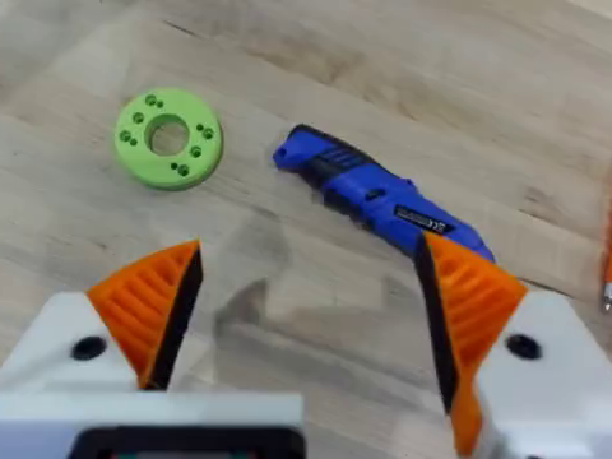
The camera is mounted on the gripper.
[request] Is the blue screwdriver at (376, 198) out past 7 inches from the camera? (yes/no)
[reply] Yes
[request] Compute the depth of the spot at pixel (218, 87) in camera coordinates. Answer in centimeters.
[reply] 42.6
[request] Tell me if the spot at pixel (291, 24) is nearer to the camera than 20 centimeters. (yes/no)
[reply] No
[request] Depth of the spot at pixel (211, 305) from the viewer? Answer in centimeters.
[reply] 39.5
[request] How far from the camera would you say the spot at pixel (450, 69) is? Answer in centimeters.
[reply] 45.1
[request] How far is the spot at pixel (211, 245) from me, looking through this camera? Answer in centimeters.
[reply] 40.3
